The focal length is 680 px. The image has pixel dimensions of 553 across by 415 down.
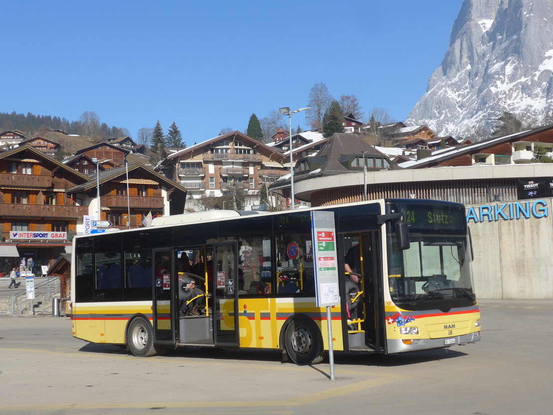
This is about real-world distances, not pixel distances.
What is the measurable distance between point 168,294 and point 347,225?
4899 millimetres

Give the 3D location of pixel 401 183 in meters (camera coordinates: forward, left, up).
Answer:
(36.77, -6.81, 1.30)

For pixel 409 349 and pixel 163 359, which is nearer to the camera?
pixel 409 349

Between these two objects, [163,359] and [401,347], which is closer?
[401,347]

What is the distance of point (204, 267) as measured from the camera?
47.4ft

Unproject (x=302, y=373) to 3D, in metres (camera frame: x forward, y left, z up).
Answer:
(11.61, -0.44, -2.86)

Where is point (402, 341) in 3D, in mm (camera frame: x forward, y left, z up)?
(11394, -2123, -2261)

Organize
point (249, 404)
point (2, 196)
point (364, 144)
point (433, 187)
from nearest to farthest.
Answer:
point (249, 404) → point (433, 187) → point (2, 196) → point (364, 144)

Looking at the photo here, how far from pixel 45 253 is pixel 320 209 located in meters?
61.3

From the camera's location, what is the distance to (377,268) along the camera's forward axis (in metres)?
11.7

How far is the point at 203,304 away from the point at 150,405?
495cm

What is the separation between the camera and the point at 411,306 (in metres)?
11.5

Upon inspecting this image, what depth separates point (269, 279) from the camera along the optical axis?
517 inches

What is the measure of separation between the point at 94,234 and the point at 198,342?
4.60 meters

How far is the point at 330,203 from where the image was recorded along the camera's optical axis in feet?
134

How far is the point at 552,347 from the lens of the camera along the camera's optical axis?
13797 millimetres

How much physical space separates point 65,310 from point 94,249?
1920cm

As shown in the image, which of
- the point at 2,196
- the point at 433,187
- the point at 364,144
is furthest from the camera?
the point at 364,144

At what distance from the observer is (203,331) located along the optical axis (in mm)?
14349

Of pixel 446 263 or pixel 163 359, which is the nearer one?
pixel 446 263

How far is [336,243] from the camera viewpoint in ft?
40.4

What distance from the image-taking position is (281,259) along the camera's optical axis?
42.5ft

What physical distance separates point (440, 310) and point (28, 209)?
201 feet
